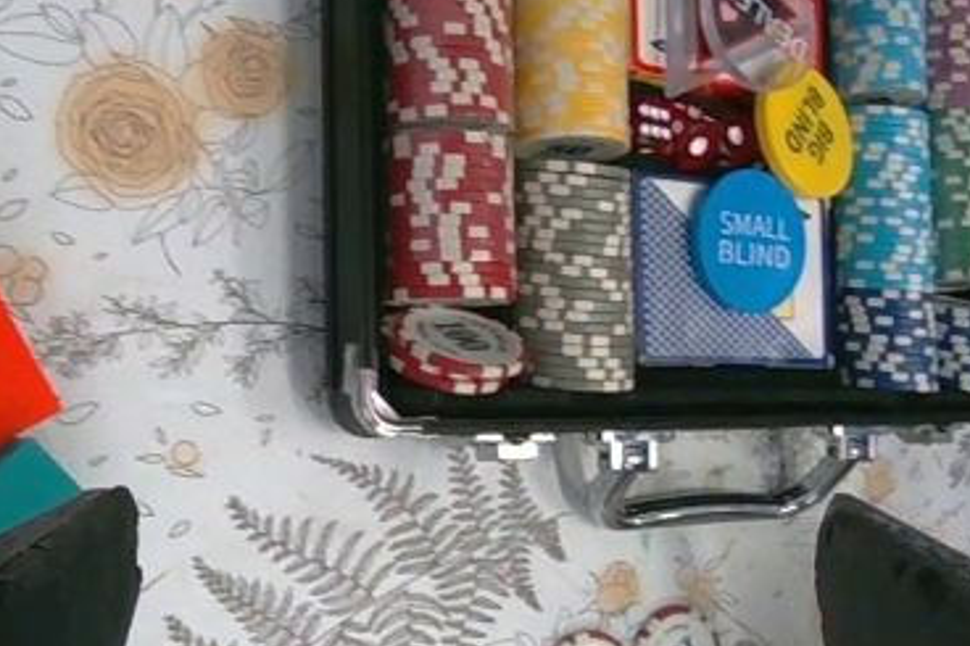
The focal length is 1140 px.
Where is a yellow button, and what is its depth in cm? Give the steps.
Pixel: (799, 109)
Edge pixels: (782, 88), (835, 194)
Size in pixels = sqrt((835 - 782)^2 + (194 - 88)^2) = 119 px
Physical size ≈ 4.3 cm
Depth = focal length * physical size / size in pixels = 1140 * 4.3 / 119 = 41.2 cm
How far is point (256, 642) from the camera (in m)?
0.333
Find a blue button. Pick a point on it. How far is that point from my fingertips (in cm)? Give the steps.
Where the fingertips would meet: pixel (465, 514), depth ≈ 14.9 cm
Blue button: pixel (752, 238), depth ≈ 39.3 cm
Ahead = object depth - fingertip depth = 39.3 - 14.9 = 24.4 cm
Right of the fingertips ≈ 9.6 cm
Down from the fingertips ≈ -6.5 cm
Distance = sqrt(ahead^2 + right^2 + down^2) = sqrt(24.4^2 + 9.6^2 + (-6.5)^2) = 27.0 cm
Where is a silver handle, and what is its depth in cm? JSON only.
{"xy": [620, 452], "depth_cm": 36.5}
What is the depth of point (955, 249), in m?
0.440
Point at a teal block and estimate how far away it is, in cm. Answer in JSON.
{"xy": [22, 483], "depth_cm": 28.0}
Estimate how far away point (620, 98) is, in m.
0.354
